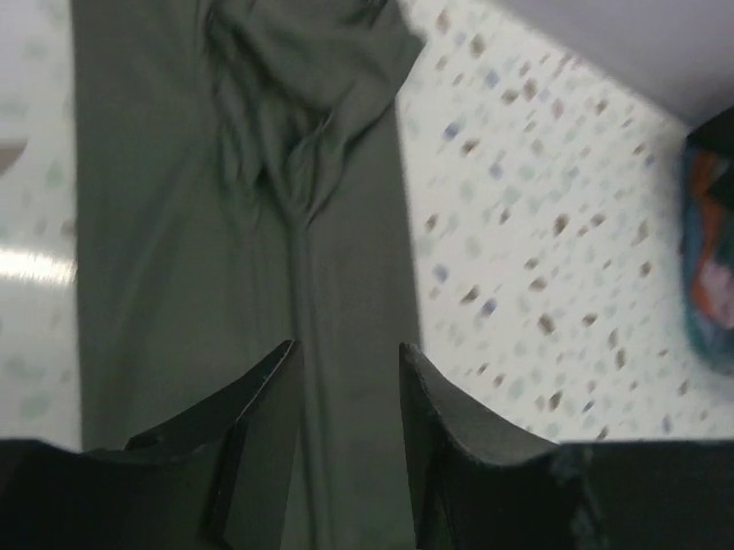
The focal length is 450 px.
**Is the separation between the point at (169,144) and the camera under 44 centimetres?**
yep

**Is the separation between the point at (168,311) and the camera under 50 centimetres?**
yep

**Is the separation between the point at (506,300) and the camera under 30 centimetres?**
nope

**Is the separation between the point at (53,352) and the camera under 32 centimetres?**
yep

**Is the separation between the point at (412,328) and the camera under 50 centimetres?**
yep

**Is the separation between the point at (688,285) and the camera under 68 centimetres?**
yep

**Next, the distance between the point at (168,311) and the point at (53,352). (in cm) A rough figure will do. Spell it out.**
six centimetres

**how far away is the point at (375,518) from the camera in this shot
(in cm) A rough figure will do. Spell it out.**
thirty-two centimetres

